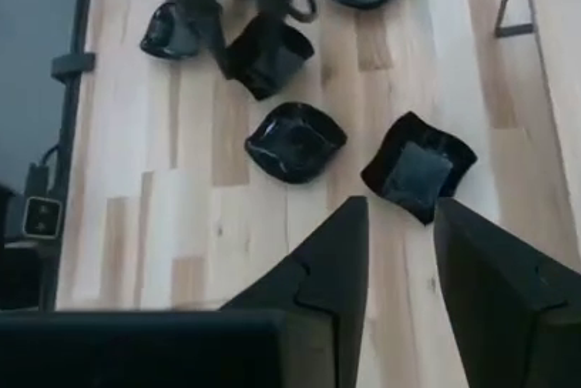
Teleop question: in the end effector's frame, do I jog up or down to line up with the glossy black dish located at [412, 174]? Down
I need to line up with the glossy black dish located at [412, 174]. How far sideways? Right 43 millimeters
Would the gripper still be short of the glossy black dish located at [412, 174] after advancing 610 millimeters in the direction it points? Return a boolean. False
